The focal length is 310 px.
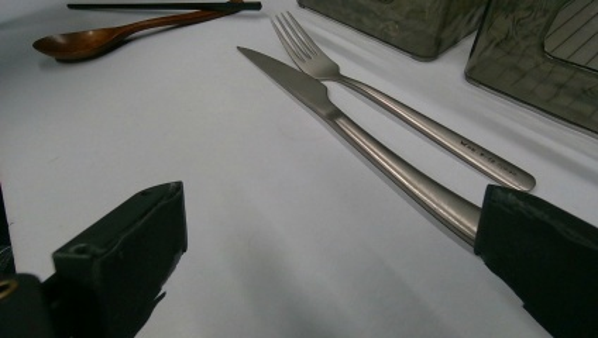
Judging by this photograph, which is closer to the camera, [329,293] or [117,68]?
[329,293]

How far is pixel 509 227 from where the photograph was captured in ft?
0.24

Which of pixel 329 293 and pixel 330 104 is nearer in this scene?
pixel 329 293

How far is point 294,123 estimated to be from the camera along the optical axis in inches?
7.38

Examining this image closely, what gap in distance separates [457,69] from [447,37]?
0.078ft

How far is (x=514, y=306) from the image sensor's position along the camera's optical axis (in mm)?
113

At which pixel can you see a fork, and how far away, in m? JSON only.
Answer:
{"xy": [394, 106], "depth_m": 0.184}

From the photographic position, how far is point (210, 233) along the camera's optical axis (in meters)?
0.15

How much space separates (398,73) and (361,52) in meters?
0.04

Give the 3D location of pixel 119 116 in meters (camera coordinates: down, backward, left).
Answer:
(-0.037, -0.215, 0.126)

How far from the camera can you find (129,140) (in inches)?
7.78

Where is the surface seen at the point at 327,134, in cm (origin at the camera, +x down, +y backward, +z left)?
(-2.0, -17.8, -1.7)

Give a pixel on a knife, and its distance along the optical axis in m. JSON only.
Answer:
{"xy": [353, 127], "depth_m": 0.177}

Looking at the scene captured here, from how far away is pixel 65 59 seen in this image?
0.904 ft

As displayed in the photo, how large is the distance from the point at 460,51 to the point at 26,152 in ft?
1.00

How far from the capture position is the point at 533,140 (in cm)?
15.9

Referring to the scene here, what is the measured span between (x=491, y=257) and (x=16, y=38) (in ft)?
1.46

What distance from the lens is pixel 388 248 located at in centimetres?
13.3

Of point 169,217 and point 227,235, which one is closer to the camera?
point 169,217
